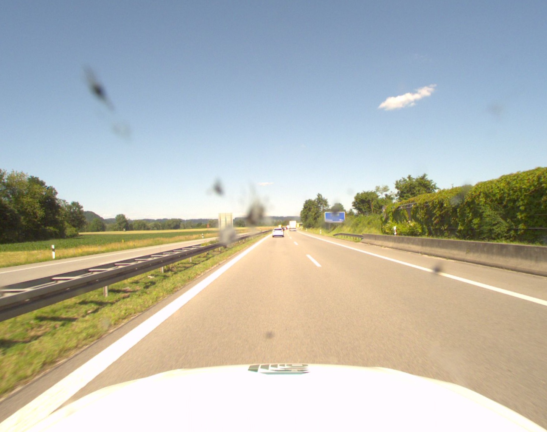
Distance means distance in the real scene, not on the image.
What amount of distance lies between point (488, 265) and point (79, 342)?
13.9 m

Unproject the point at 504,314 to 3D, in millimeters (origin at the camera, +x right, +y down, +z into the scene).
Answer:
(3873, 1629, 6110)

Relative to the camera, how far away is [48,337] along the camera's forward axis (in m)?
4.93

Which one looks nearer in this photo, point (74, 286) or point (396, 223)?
point (74, 286)

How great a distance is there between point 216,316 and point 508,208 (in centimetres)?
1451

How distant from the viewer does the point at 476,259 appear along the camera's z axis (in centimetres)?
1462

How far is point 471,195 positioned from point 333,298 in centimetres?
1366

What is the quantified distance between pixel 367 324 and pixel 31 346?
457cm

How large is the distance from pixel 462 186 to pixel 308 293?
1481 centimetres

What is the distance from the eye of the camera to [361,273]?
462 inches

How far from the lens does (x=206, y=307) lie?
22.7ft

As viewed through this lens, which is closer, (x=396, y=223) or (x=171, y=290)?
(x=171, y=290)

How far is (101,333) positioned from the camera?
5313 mm

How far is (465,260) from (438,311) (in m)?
10.6

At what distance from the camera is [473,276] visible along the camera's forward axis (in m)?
10.9

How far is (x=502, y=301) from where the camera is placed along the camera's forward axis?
7182 millimetres

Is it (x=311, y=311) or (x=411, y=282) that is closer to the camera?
(x=311, y=311)

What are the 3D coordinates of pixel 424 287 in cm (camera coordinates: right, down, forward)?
(365, 172, 883)

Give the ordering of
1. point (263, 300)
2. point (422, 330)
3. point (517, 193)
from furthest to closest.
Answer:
point (517, 193) > point (263, 300) > point (422, 330)

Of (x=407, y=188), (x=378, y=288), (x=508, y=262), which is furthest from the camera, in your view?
(x=407, y=188)

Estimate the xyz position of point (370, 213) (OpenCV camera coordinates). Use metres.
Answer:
(16.68, -0.34, 62.83)

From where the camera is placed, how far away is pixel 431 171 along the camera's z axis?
38.9 meters

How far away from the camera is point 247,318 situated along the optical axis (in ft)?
19.8
